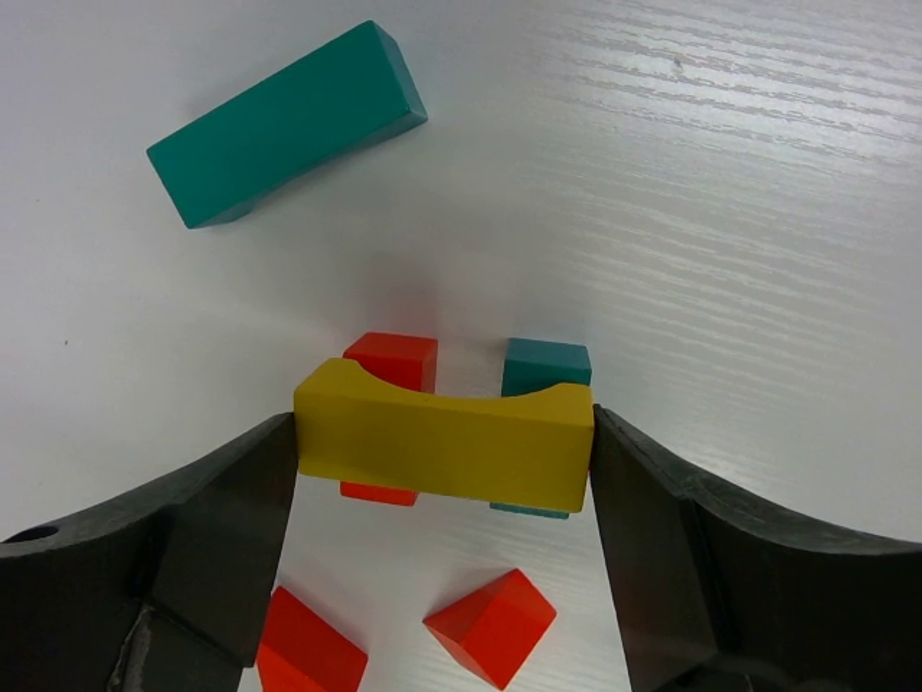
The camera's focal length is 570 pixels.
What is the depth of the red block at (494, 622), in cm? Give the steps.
True span ≈ 3.0 cm
Edges: (469, 595), (526, 658)
Span in pixels = sqrt((526 - 469)^2 + (658 - 595)^2) = 85 px
Distance = focal length * true span / span in pixels = 570 * 3.0 / 85 = 20.1 cm
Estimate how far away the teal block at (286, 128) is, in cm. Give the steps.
True span ≈ 2.5 cm
Edges: (262, 81), (308, 170)
Span in pixels = sqrt((308 - 262)^2 + (170 - 81)^2) = 100 px
Distance = focal length * true span / span in pixels = 570 * 2.5 / 100 = 14.2 cm
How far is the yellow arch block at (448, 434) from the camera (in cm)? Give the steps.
True span ≈ 7.4 cm
Edges: (296, 417), (590, 450)
Span in pixels = sqrt((590 - 296)^2 + (450 - 417)^2) = 296 px
Distance = focal length * true span / span in pixels = 570 * 7.4 / 296 = 14.2 cm
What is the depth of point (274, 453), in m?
0.13
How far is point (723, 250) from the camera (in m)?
0.17
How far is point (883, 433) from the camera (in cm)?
18.0
